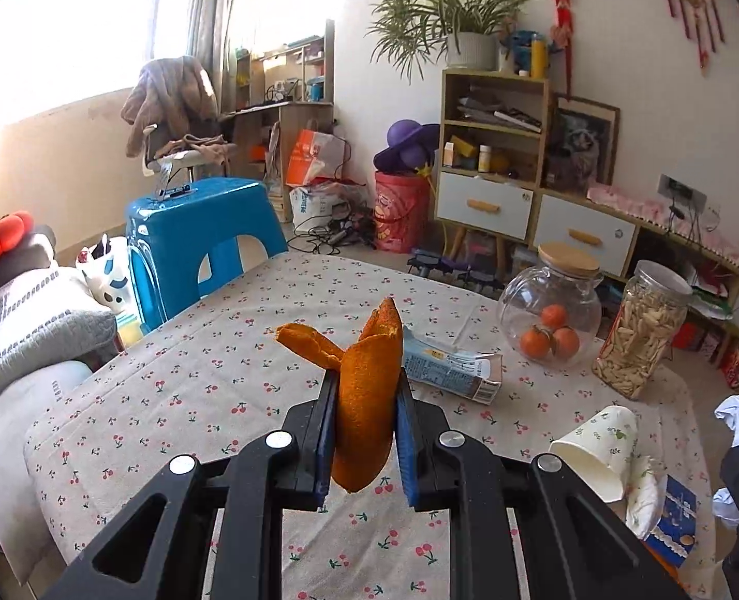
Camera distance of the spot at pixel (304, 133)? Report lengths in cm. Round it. 152
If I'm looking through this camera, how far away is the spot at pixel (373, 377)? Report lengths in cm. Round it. 10
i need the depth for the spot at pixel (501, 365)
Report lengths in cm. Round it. 30
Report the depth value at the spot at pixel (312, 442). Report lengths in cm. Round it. 8
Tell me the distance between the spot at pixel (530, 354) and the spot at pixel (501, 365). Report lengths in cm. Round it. 8
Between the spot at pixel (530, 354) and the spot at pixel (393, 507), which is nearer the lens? spot at pixel (393, 507)
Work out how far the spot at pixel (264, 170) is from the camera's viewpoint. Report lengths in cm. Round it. 176
